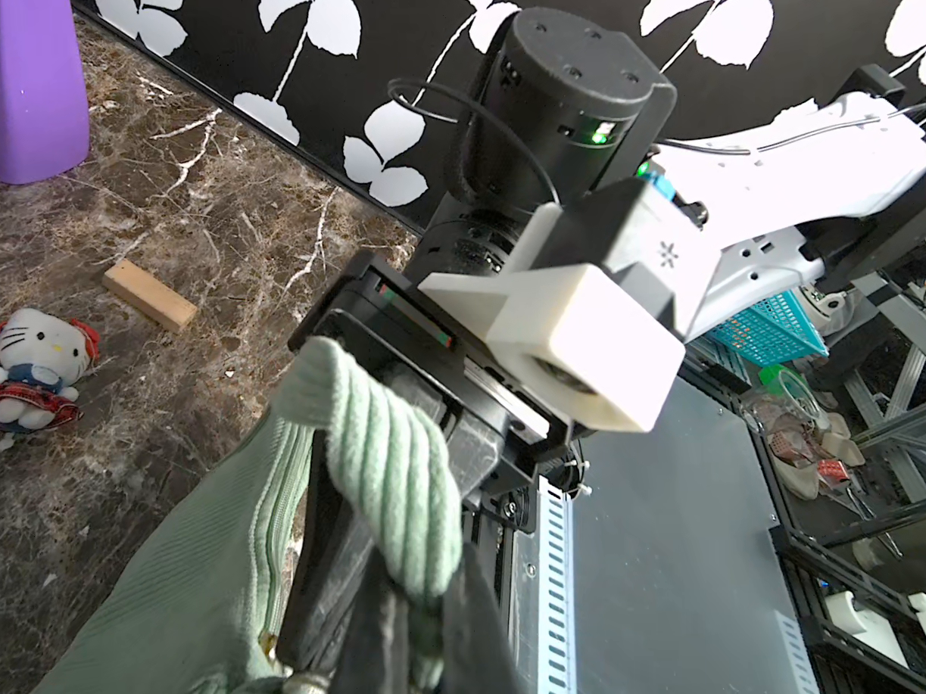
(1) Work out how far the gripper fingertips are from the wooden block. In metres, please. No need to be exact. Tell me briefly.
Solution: Right now, the wooden block is 0.43 m from the gripper tips.
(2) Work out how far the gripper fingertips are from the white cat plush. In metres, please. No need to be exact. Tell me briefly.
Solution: Right now, the white cat plush is 0.34 m from the gripper tips.
